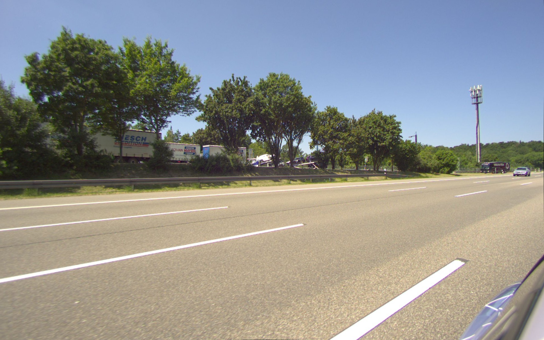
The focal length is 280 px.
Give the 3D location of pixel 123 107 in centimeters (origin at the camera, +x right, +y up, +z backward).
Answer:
(-1300, 513, -2528)

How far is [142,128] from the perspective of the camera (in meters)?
25.4

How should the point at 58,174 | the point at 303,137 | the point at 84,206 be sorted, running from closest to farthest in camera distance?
1. the point at 84,206
2. the point at 58,174
3. the point at 303,137

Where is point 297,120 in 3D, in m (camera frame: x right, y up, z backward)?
(3.31, 5.04, -32.05)

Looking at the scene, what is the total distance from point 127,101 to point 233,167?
11654mm

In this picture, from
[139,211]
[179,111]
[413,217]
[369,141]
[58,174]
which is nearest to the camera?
[413,217]

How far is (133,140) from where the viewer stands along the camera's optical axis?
30346 mm

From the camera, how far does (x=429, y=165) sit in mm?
56405

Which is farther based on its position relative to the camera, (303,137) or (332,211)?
(303,137)

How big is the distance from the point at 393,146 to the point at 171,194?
130ft

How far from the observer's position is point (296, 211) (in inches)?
360

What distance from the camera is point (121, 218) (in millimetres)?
7611

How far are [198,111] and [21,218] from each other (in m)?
22.9

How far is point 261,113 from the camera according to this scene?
29.7 meters

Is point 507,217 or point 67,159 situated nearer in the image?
point 507,217

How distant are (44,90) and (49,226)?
18.4 meters

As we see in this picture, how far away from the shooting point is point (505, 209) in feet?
33.3

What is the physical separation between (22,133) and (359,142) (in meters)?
40.5

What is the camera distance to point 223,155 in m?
27.3

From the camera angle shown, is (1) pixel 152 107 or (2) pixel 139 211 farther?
(1) pixel 152 107

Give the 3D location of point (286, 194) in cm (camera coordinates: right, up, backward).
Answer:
(95, -139, -1463)

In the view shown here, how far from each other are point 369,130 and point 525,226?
39628 mm

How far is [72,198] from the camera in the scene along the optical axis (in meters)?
12.0
